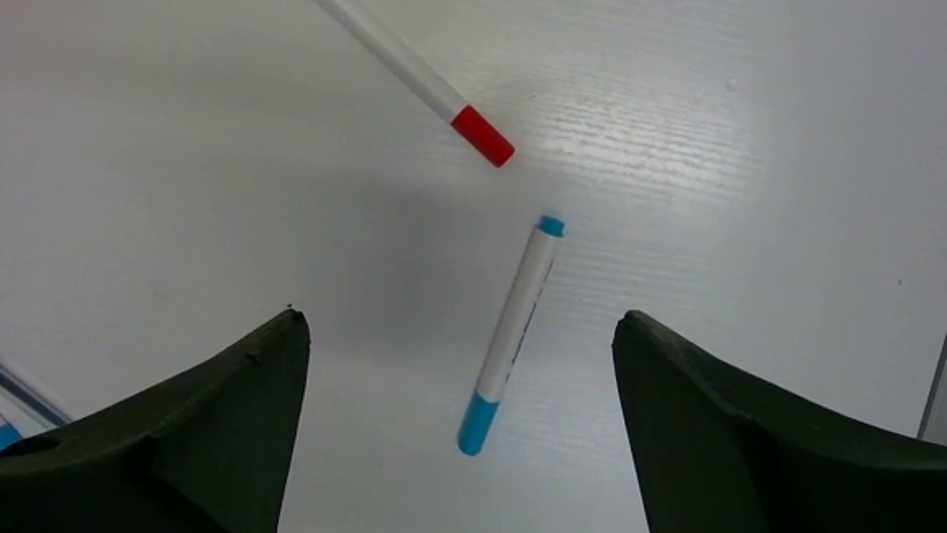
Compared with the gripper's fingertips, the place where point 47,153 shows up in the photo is higher.
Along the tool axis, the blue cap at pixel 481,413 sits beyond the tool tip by 5 cm.
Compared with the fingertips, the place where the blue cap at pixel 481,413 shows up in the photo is lower.
